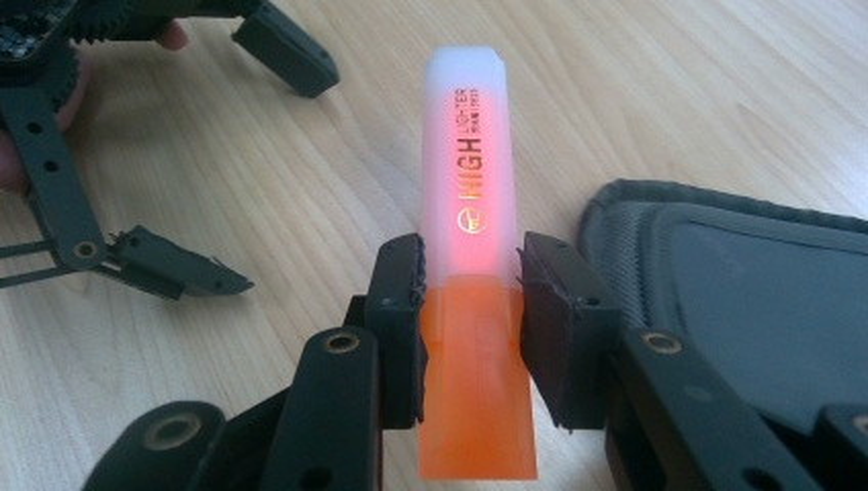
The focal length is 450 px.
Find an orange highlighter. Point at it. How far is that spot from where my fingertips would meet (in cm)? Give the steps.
Where the fingertips would meet: at (468, 279), depth ≈ 11.2 cm
Orange highlighter: at (478, 426), depth ≈ 7.7 cm
Forward = object depth − fingertip depth = 7.7 − 11.2 = -3.5 cm
Right of the fingertips ≈ -0.1 cm
Down from the fingertips ≈ 2.3 cm
Straight-line distance = √(forward² + right² + down²) = √((-3.5)² + (-0.1)² + 2.3²) = 4.2 cm
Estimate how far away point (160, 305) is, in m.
0.160
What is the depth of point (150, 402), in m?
0.148
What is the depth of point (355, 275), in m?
0.169
